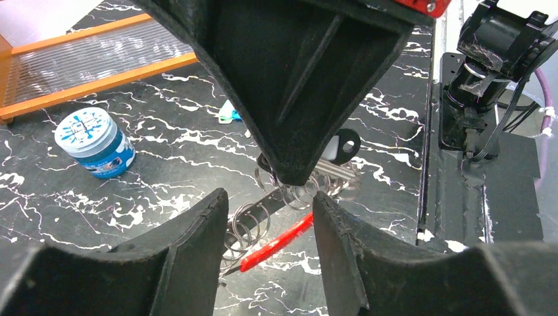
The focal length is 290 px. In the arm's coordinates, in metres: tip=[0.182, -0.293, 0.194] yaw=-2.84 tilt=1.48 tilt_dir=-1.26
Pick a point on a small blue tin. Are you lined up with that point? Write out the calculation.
Small blue tin: at (89, 137)
Going straight down, the gripper lands at: (269, 194)
Error right in the image ≈ -0.215 m
Error up in the image ≈ 0.135 m
Image right, in the arm's axes = (cos(yaw), sin(yaw)) = (cos(-2.84), sin(-2.84)) = (-0.955, -0.297)
Image up, in the arm's axes = (-sin(yaw), cos(yaw)) = (0.297, -0.955)
Move = error right * image right + error up * image up = -0.215 * (-0.955, -0.297) + 0.135 * (0.297, -0.955) = (0.245, -0.065) m
Target = tip + move = (0.182, -0.293) + (0.245, -0.065) = (0.427, -0.358) m
Distance to move = sqrt(0.245^2 + (-0.065)^2) = 0.253 m
Lined up (within 0.02 m)? 0.253 >= 0.02, so no
